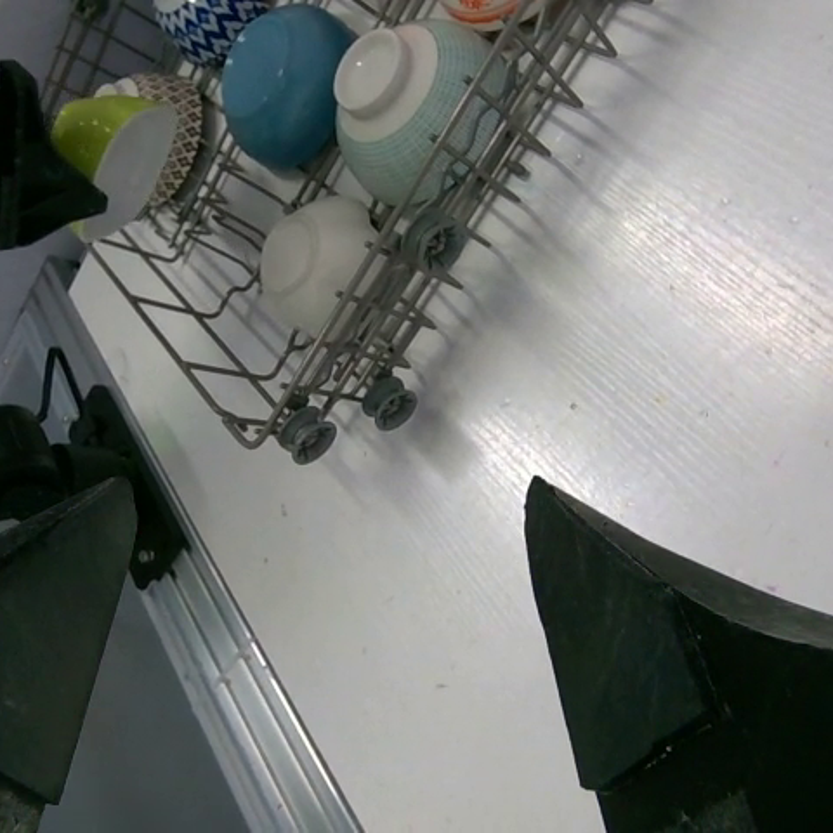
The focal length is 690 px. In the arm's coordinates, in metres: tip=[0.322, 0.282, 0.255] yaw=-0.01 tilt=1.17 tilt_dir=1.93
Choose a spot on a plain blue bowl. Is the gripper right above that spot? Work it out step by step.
Plain blue bowl: pixel (280, 68)
Spot straight below the gripper: (661, 511)
Gap right in the image: about -0.204 m
Gap up in the image: about 0.295 m
Image right, in the arm's axes = (cos(yaw), sin(yaw)) = (cos(-0.01), sin(-0.01)) = (1.000, -0.010)
Image up, in the arm's axes = (-sin(yaw), cos(yaw)) = (0.010, 1.000)
Move = gap right * image right + gap up * image up = -0.204 * (1.000, -0.010) + 0.295 * (0.010, 1.000) = (-0.201, 0.297) m
Target = tip + move = (0.322, 0.282) + (-0.201, 0.297) = (0.121, 0.579) m
Length of the move = sqrt((-0.201)^2 + 0.297^2) = 0.359 m
Lined up (within 0.02 m)? 0.359 >= 0.02, so no
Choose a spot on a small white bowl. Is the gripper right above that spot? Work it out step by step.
Small white bowl: pixel (314, 247)
Spot straight below the gripper: (661, 511)
Gap right in the image: about -0.179 m
Gap up in the image: about 0.163 m
Image right, in the arm's axes = (cos(yaw), sin(yaw)) = (cos(-0.01), sin(-0.01)) = (1.000, -0.010)
Image up, in the arm's axes = (-sin(yaw), cos(yaw)) = (0.010, 1.000)
Move = gap right * image right + gap up * image up = -0.179 * (1.000, -0.010) + 0.163 * (0.010, 1.000) = (-0.177, 0.165) m
Target = tip + move = (0.322, 0.282) + (-0.177, 0.165) = (0.145, 0.447) m
Length of the move = sqrt((-0.177)^2 + 0.165^2) = 0.242 m
Lined up (within 0.02 m)? 0.242 >= 0.02, so no
